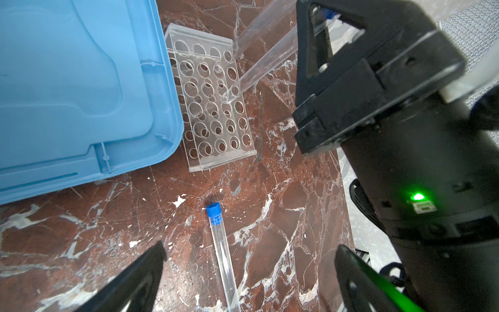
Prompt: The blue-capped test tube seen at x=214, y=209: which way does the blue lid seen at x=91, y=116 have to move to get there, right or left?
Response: right

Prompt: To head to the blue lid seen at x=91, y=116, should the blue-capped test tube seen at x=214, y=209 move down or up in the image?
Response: up

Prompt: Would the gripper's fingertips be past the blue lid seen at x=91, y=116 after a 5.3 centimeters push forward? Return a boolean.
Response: false

